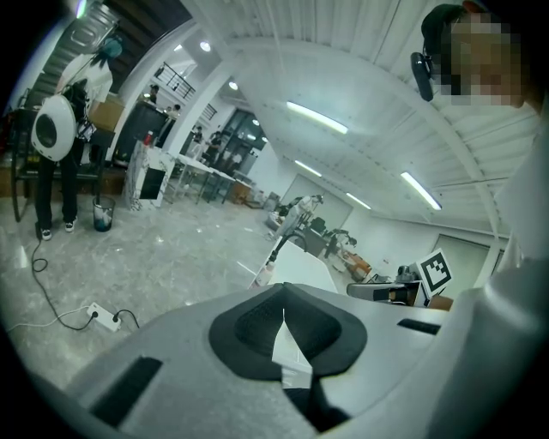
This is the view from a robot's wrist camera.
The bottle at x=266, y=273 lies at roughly 79 centimeters from the camera.
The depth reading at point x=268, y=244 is 276 centimeters.
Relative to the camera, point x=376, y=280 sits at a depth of 340 centimeters.
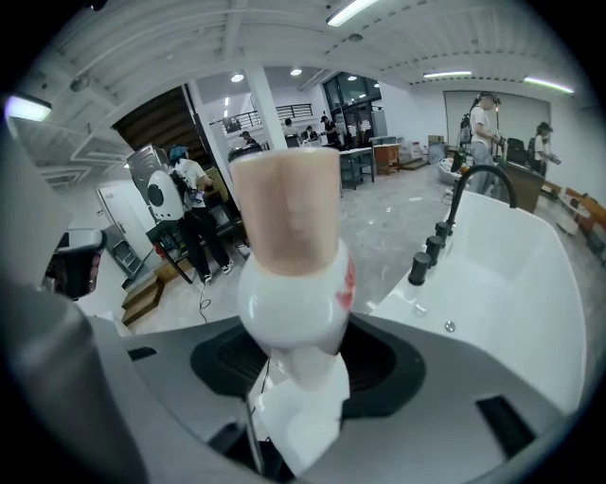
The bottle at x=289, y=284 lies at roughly 7 centimeters from the camera.
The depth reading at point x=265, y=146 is 236 centimeters.
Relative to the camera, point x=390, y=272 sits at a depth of 103 centimeters.
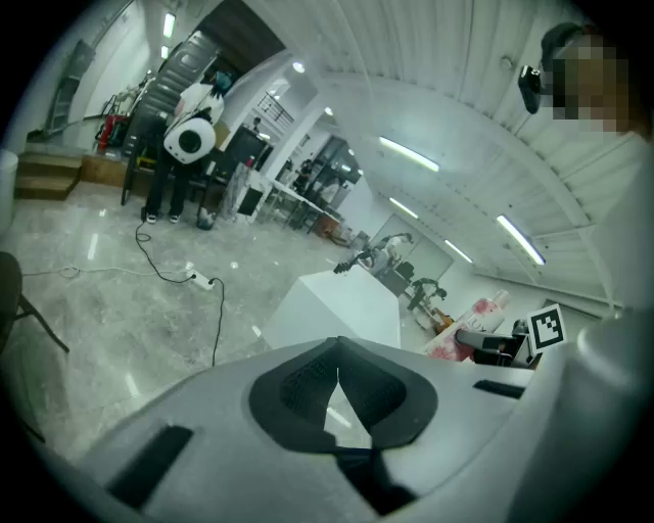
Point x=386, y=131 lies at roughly 237 centimeters from the camera.
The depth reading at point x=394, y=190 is 467 centimeters.
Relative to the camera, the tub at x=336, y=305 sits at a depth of 87 centimeters.
